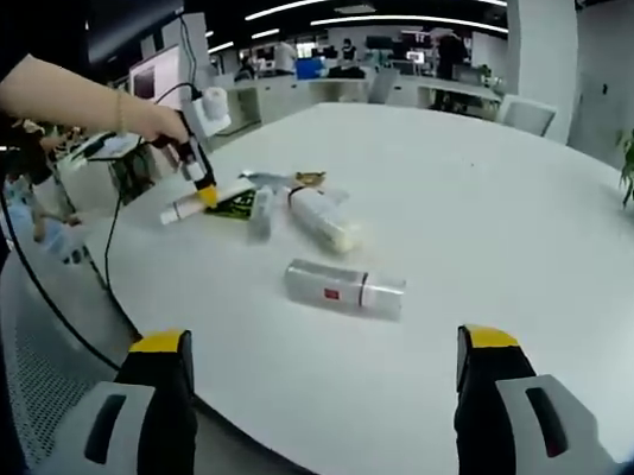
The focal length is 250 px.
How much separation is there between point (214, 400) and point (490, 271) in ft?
1.092

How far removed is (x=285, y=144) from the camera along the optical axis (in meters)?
0.668

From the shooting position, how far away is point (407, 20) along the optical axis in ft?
11.239

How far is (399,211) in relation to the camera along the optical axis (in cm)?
37.1

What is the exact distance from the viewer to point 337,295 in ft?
0.811

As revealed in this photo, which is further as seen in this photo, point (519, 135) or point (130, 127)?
point (519, 135)

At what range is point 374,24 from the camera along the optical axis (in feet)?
12.145

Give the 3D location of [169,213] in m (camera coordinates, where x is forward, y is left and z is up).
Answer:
(0.401, 0.269, 0.040)

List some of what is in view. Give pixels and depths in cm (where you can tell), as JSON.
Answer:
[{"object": "tube", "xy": [182, 213], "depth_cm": 40.7}, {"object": "white bottle", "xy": [325, 223], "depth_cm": 31.0}, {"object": "clear red-labelled bottle", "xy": [346, 289]}, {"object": "small bottle", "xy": [262, 214], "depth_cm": 35.0}]

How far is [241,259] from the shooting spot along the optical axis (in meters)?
0.325

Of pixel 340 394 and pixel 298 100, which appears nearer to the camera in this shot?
pixel 340 394

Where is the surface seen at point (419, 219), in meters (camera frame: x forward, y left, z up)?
(0.351, -0.152, 0.026)

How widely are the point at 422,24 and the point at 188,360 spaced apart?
229.93 inches

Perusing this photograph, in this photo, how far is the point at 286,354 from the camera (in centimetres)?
21.7

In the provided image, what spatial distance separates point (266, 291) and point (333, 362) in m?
0.114

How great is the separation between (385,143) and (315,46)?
17.167ft

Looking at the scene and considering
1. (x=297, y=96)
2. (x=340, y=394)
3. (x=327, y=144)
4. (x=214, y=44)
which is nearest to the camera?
(x=340, y=394)

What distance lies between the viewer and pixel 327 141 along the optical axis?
25.56 inches
